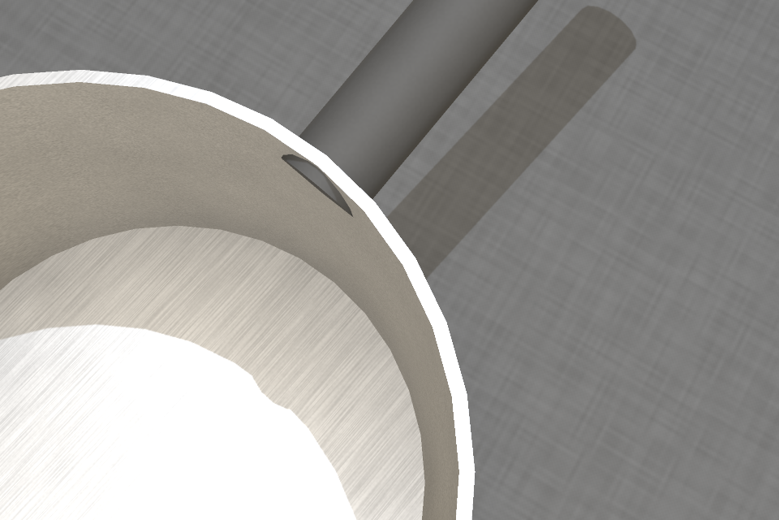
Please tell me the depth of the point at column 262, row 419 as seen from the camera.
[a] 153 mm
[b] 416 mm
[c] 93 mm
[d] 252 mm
[d]

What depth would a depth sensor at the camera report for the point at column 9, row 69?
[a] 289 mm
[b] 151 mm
[a]

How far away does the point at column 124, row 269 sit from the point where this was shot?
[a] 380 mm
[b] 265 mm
[b]

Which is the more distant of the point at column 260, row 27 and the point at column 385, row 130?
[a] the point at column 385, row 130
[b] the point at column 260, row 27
[b]

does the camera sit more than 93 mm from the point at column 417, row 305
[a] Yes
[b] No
[a]

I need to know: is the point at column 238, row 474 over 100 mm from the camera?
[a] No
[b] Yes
[b]

